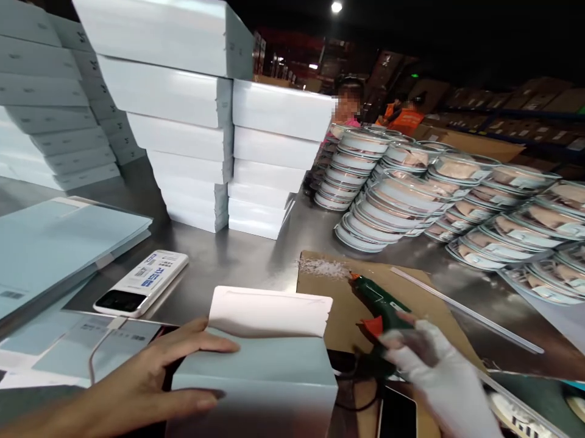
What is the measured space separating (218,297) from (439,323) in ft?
1.44

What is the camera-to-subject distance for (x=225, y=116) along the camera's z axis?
0.859ft

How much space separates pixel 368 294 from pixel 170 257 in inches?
15.96

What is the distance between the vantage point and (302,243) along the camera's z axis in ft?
2.36

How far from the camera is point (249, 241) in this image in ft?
1.73

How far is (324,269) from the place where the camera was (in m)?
0.45

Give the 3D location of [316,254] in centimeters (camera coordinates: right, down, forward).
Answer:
(6.0, 12.0, 49.5)

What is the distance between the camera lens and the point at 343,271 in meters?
0.46

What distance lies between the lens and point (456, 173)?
18.52 inches

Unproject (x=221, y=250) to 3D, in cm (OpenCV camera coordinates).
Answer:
(-19.9, 11.7, 53.5)

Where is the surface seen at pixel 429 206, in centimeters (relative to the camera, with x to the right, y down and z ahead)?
(28.5, -3.4, 41.3)

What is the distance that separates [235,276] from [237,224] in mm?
229

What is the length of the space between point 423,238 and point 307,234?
1.355 feet

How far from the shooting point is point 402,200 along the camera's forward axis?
1.380ft

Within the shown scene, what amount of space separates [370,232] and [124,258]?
0.57 meters

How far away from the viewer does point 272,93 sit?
24.7 centimetres

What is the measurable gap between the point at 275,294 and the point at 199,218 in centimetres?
34.4

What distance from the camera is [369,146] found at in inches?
22.19
